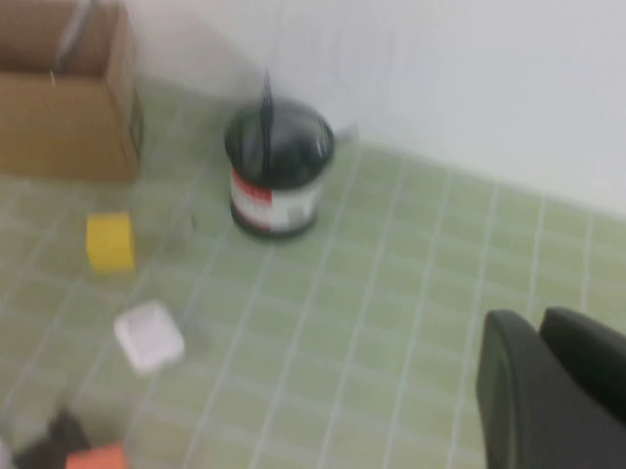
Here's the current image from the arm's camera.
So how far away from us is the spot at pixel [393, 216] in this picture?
Around 585 mm.
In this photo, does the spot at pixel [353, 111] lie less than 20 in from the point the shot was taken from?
No.
